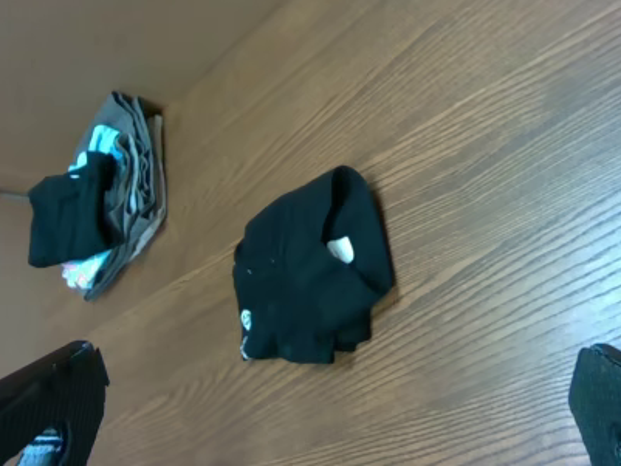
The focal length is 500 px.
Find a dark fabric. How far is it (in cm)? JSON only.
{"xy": [305, 294], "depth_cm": 54.0}
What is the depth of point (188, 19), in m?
0.820
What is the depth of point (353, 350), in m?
0.530
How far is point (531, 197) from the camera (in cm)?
45.8
